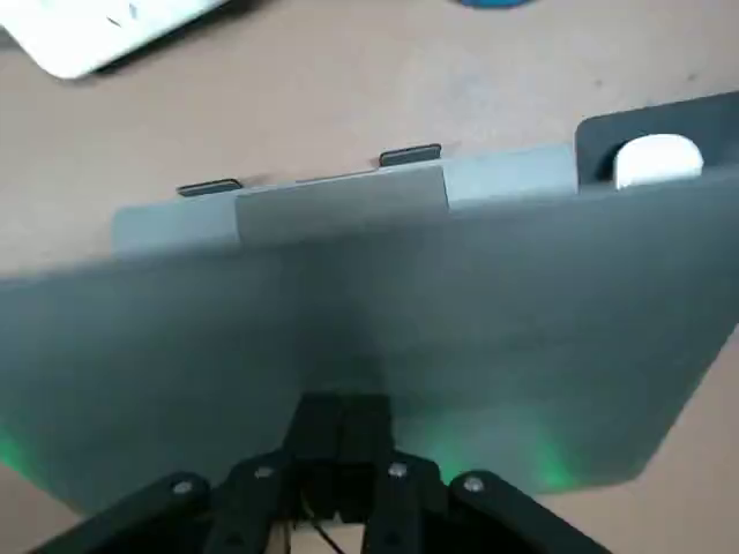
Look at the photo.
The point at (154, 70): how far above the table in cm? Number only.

0.0

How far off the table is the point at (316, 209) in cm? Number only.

3.2

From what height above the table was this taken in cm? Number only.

31.9

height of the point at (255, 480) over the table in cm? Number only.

23.4

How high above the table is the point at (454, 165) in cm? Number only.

2.6

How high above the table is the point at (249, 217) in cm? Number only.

3.3

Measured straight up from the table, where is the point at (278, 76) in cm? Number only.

0.0

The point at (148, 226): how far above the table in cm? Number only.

3.3

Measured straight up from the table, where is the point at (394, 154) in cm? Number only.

1.6

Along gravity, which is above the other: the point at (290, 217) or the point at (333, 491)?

point at (333, 491)

